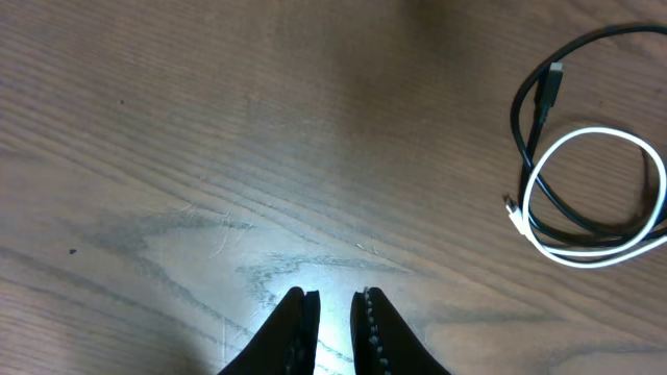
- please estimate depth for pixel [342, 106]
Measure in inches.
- 8.5 inches.
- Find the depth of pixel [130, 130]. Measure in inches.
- 8.4 inches.
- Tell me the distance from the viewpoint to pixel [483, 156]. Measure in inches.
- 8.7 inches.
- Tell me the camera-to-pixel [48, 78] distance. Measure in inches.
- 8.3 inches.
